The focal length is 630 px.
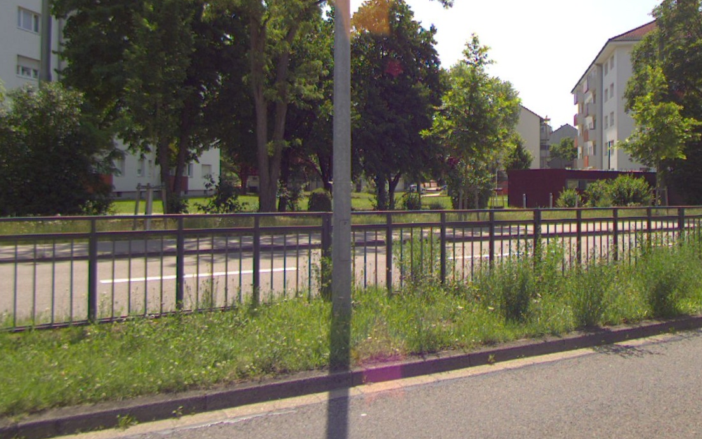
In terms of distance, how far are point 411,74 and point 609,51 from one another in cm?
3841

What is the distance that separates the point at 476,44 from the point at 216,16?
31.1 ft

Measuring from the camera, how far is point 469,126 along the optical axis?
786 inches

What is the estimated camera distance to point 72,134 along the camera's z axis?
1872cm

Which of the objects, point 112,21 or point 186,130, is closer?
point 112,21

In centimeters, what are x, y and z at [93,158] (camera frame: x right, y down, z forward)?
(-799, -187, 2010)

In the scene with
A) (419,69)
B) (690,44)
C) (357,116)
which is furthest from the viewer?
(690,44)

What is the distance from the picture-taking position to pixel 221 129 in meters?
30.4

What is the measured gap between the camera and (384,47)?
29116 mm

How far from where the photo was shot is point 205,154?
194 ft

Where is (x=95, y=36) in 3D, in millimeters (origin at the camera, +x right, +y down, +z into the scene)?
(-9234, -6402, 23048)

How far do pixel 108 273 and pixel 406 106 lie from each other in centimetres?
2013

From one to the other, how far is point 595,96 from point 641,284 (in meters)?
64.3

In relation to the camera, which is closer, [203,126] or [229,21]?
[229,21]

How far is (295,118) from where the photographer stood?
29.8 metres

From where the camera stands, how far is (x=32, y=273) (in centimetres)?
924

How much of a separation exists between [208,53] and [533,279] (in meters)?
20.7

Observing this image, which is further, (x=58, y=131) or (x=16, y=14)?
(x=16, y=14)

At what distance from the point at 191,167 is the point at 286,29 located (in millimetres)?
36701

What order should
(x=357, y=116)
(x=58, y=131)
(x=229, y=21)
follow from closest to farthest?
(x=58, y=131) < (x=229, y=21) < (x=357, y=116)

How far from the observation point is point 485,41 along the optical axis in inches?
798

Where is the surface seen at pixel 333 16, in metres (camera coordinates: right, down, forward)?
(-0.15, -1.75, 5.53)

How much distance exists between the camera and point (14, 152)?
17909 millimetres
